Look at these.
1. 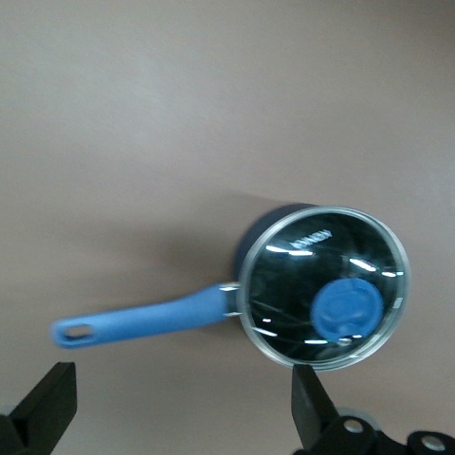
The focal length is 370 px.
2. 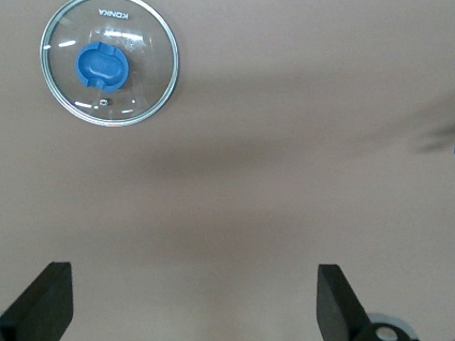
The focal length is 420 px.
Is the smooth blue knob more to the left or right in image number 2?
Left.
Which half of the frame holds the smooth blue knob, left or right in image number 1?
Right.
